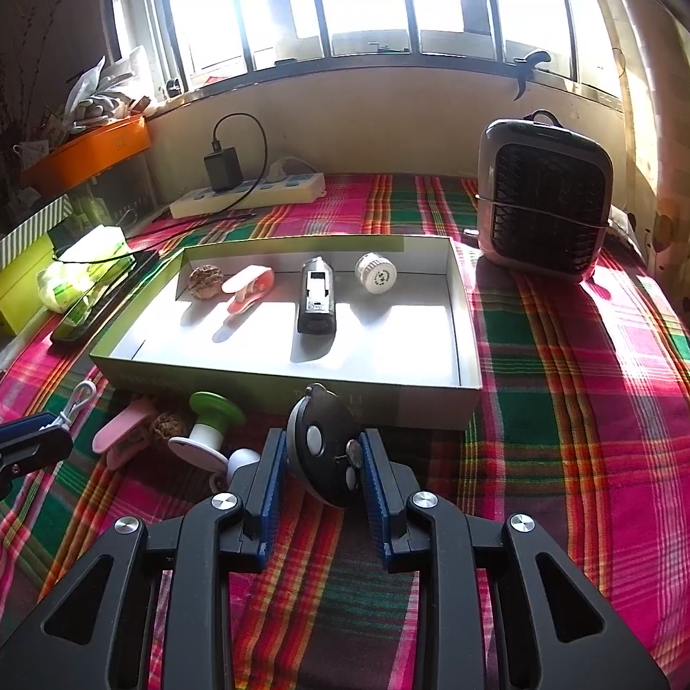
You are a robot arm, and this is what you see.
Prompt: Any idea how wide the white cap near 376,272 is?
Response: Approximately 1.2 inches.

Prompt: Work out whether the white cap near 376,272 or the box near 400,360 is the more distant one.
Response: The white cap.

Prompt: Can you tell me which is farther away, the walnut near 205,281 or the small heater?
Response: The walnut.

Prompt: Now find how far the small heater near 544,180 is from the walnut near 205,281.
Response: Approximately 11.2 inches.

